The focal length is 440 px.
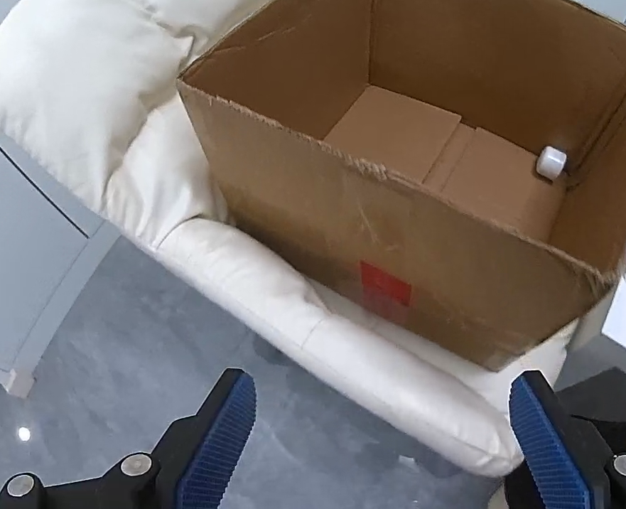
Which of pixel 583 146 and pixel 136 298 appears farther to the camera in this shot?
pixel 136 298

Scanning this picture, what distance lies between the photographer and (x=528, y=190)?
0.459 metres

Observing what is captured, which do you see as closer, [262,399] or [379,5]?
[379,5]

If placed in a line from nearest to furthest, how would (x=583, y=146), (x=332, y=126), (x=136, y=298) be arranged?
(x=583, y=146) → (x=332, y=126) → (x=136, y=298)

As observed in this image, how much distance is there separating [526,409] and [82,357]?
103.4 centimetres

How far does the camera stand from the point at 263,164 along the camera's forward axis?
0.292m

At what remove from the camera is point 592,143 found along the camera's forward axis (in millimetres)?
408

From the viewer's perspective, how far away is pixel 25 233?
76.8 cm

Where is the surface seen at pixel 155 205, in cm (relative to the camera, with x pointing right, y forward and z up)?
(-13.8, 36.3, 4.3)

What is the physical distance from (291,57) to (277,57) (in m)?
0.024

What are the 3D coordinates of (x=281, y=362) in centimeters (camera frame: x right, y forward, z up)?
(-6.6, 84.8, -21.2)

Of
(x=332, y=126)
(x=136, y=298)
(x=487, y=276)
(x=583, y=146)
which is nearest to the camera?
(x=487, y=276)

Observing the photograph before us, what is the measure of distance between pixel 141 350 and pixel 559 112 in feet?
2.927

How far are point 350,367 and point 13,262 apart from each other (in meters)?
0.818

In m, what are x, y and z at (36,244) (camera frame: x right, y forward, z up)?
(-0.602, 0.807, 0.025)

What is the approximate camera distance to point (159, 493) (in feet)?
0.232

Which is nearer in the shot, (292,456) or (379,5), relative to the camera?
(379,5)

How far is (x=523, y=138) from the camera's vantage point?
471 millimetres

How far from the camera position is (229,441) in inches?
3.79

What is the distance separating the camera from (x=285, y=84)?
39.0cm

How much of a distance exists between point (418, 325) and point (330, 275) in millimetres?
92

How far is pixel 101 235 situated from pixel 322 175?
0.893 metres

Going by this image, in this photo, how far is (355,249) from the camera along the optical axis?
320mm
